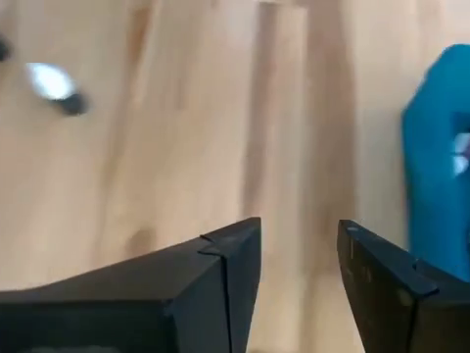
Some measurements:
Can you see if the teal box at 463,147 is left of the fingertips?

No.

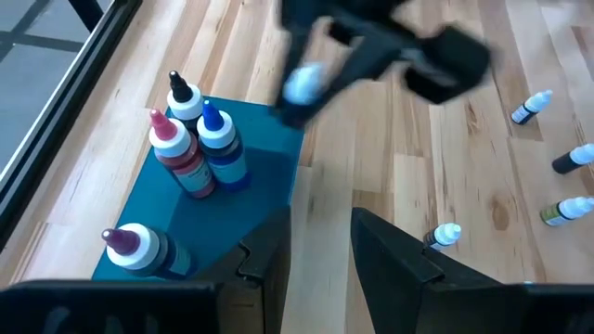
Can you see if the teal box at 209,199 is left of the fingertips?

Yes.

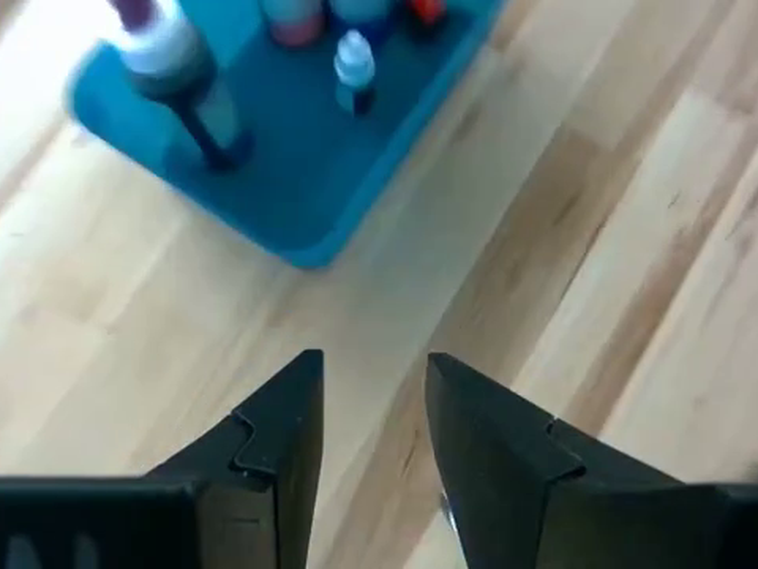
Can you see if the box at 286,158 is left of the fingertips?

Yes.

